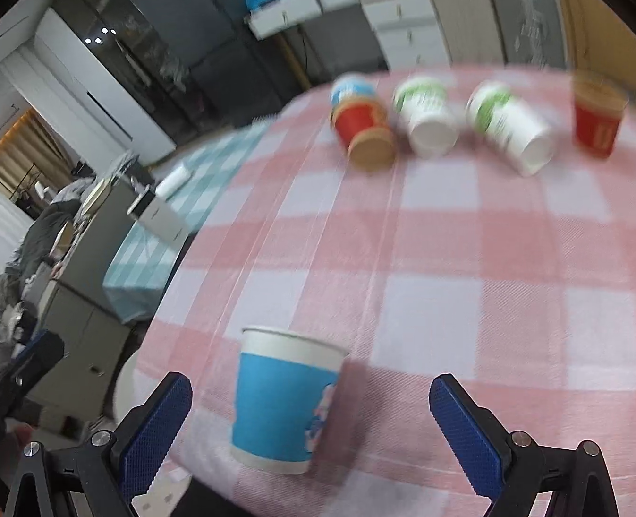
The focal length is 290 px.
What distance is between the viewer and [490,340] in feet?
0.550

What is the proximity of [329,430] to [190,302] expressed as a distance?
0.761ft

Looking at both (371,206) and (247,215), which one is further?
(247,215)

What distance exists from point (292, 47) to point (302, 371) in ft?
7.076

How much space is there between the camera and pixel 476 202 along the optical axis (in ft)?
0.785

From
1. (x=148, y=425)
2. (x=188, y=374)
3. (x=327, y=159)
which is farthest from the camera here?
(x=327, y=159)

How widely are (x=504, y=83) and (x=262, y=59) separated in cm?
165.1

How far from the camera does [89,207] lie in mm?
823

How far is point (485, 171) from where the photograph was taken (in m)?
0.256

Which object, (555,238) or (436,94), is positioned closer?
(555,238)

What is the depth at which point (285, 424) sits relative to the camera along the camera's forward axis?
14.2cm

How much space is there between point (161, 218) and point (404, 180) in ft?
1.627

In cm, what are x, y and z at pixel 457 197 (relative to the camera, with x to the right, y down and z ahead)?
(13.3, -6.1, 25.2)

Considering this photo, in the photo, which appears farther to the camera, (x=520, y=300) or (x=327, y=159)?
(x=327, y=159)

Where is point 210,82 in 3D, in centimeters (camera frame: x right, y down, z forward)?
(-73.3, -126.8, 167.7)

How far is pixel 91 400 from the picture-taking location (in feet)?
2.598

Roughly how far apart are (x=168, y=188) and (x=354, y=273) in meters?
0.805

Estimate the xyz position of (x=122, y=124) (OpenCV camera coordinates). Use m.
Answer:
(-1.937, -1.442, 2.223)

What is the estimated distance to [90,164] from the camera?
85.55 inches

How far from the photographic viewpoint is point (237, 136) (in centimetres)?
88.3

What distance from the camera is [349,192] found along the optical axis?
0.317 metres

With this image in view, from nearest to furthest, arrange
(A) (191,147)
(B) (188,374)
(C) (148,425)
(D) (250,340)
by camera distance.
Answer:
1. (C) (148,425)
2. (D) (250,340)
3. (B) (188,374)
4. (A) (191,147)

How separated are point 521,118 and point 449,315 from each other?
204 mm
